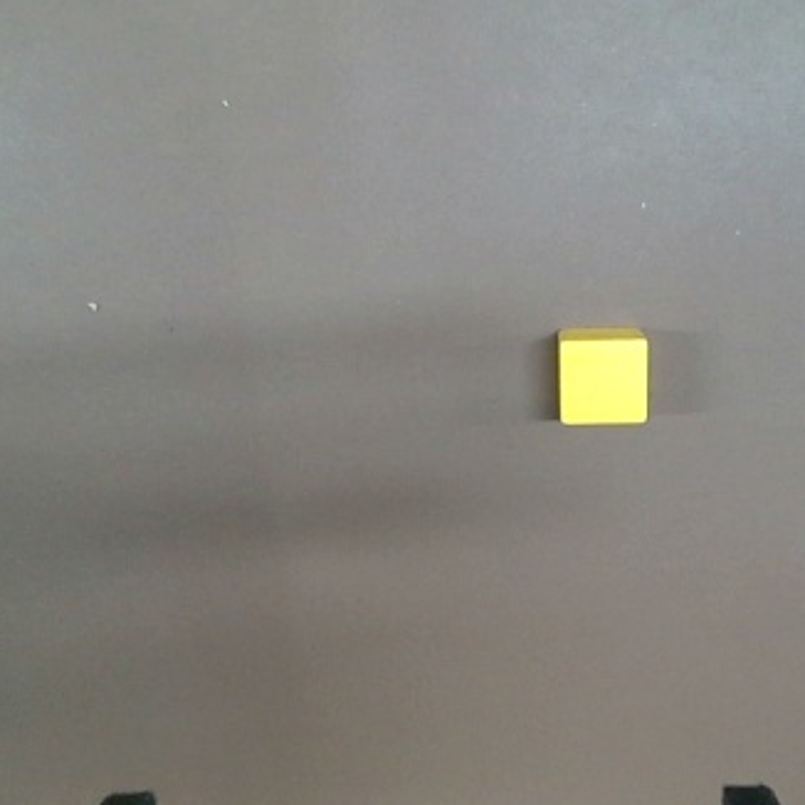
1. Which way and how far, horizontally and vertically, to line the fingers up with the block? Answer in a sentence.
Jog 0.072 metres to the right and 0.061 metres up.
2. In gripper-forward terms, how far away is the block from the tips? Tell me briefly.
Looks like 0.399 metres.
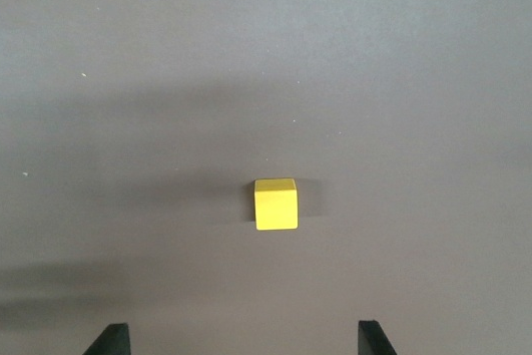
3. Which way and how far, horizontally and vertically, to line the fingers up with the block at pixel <277, 204>? Answer in a sentence.
Jog 0.022 metres to the right and 0.004 metres up.
4. In gripper-forward terms, how far away is the block at pixel <277, 204> from the tips? Tell me briefly.
Looks like 0.304 metres.
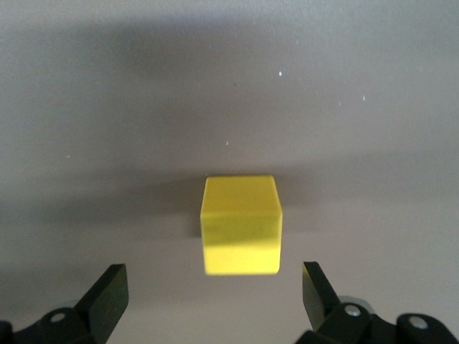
5. Which way and how far, horizontally and vertically, to line the fingers up with the block? Answer in a sentence.
Jog 0.015 metres to the right and 0.017 metres up.
6. In gripper-forward terms, how far away is the block from the tips? Tell me briefly.
Looks like 0.022 metres.
